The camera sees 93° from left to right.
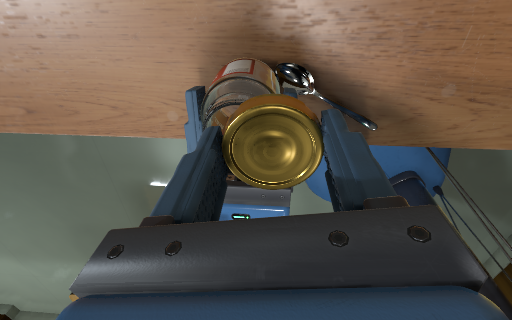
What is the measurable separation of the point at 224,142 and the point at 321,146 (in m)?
0.055

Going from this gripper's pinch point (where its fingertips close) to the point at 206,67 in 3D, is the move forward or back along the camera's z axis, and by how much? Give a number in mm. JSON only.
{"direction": "forward", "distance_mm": 109}

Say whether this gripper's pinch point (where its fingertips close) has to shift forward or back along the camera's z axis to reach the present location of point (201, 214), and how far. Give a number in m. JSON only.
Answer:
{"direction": "back", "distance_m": 0.045}

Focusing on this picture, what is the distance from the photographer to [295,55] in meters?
0.248

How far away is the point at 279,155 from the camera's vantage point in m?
0.142

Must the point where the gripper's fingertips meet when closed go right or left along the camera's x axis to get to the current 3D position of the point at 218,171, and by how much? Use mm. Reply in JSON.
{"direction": "left", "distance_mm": 31}

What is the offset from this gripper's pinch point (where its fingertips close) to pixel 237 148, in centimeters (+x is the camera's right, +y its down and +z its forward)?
(-2.1, 0.7, -1.0)

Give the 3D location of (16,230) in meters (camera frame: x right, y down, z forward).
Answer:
(-1.831, 0.539, 1.861)

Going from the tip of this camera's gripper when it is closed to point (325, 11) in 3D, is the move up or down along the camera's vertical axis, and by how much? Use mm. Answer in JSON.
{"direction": "up", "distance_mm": 123}

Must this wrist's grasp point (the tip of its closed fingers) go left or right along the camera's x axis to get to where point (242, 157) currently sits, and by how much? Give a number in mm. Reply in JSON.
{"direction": "left", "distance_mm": 18}

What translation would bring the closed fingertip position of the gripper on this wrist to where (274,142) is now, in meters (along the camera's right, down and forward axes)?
(0.000, 0.004, -0.015)

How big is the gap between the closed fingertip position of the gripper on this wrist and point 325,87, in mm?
144

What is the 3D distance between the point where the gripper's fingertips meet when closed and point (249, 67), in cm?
9.4

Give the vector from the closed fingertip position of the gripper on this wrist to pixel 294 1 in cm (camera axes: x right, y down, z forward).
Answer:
(2.5, -13.0, 6.9)

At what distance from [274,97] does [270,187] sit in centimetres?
5.7

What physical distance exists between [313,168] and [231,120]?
0.184ft

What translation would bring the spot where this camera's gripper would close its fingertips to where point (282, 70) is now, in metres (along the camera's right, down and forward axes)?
(0.017, -0.079, 0.100)

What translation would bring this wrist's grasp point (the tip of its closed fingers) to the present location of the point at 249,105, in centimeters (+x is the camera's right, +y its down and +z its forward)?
(-1.4, -1.5, -2.2)

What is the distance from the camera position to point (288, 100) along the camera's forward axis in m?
0.130

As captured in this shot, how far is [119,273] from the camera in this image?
0.206 feet
